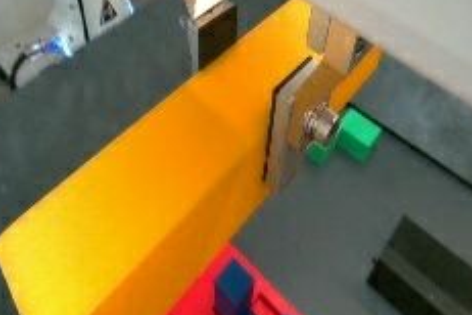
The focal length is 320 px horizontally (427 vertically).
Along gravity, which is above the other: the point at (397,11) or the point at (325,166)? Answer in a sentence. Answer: Of the point at (397,11) and the point at (325,166), the point at (397,11) is higher.
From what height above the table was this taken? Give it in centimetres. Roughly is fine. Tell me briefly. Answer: The lens's height over the table is 40 cm.
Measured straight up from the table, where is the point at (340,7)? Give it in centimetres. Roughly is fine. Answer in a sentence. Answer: Relative to the table, the height of the point at (340,7) is 37 cm.
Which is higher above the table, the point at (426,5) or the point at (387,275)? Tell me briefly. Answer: The one that's higher is the point at (426,5).
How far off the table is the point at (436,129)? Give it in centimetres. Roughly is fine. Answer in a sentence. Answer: Measured up from the table, the point at (436,129) is at 3 cm.
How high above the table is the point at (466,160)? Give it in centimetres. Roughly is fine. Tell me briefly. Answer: The point at (466,160) is 2 cm above the table.
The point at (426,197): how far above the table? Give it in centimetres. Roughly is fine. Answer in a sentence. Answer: Measured up from the table, the point at (426,197) is at 0 cm.
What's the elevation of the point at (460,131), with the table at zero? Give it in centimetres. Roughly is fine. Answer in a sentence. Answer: Measured up from the table, the point at (460,131) is at 4 cm.
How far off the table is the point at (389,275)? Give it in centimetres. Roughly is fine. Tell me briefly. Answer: The point at (389,275) is 4 cm above the table.
